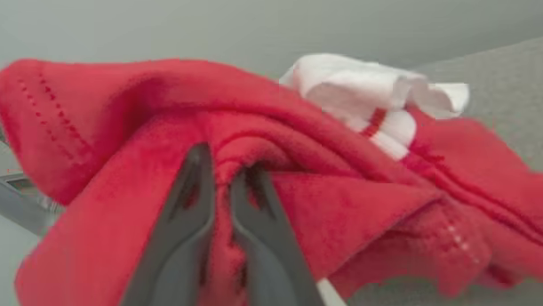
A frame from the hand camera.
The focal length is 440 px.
From the surface at (327, 21), how far is the surface at (11, 257) (cm)?
Answer: about 50.5 cm
So how far away from us is the surface at (11, 257) in this picture (cm)?
Answer: about 54.8 cm
Estimate the camera's range to the surface at (68, 24). Measure in cm.
Answer: about 42.4 cm
I want to know how far the surface at (224, 35) is from the camera. Measure in cm.
Answer: about 44.7 cm
